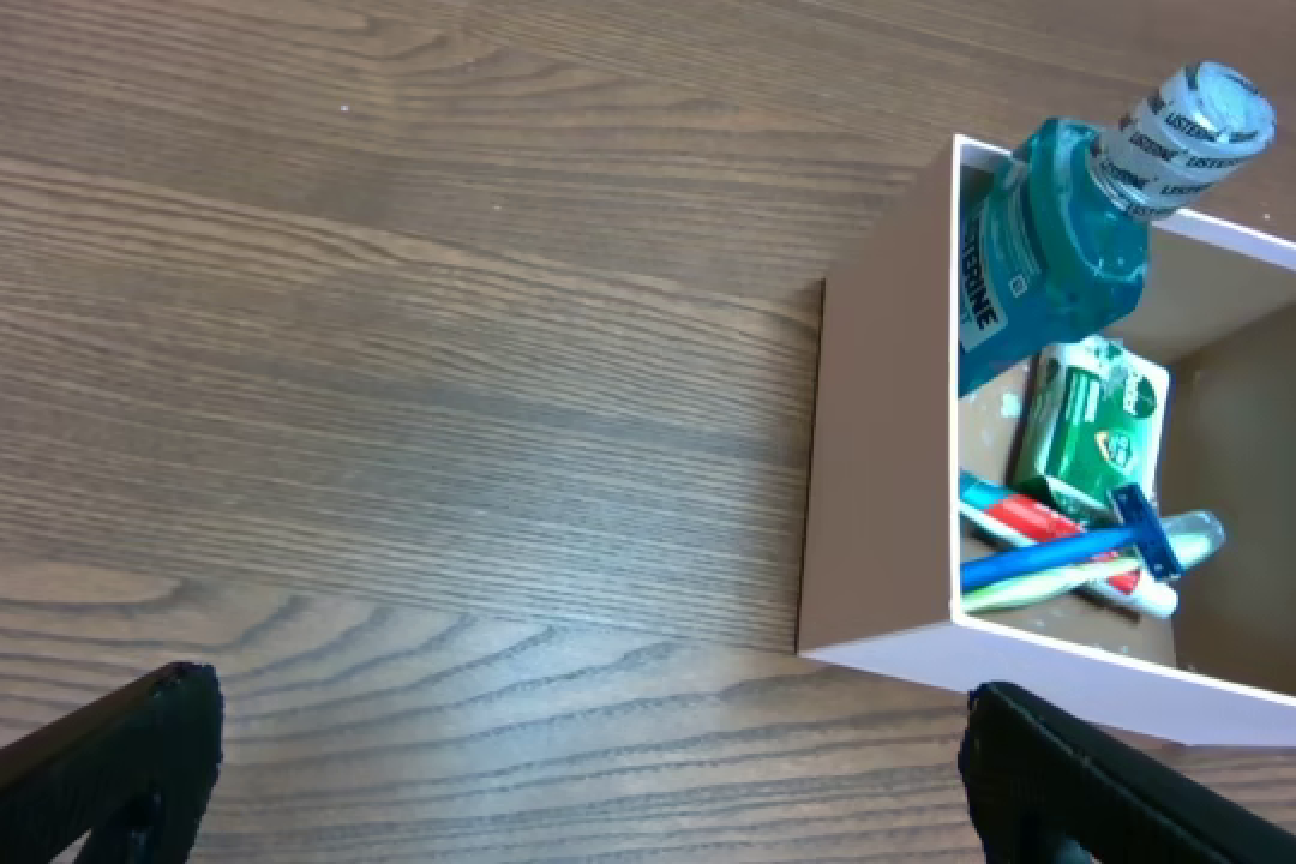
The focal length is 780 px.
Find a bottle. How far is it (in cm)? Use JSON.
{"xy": [1090, 181], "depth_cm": 24.6}
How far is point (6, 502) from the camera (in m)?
0.274
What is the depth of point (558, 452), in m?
0.324
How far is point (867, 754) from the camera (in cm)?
30.6
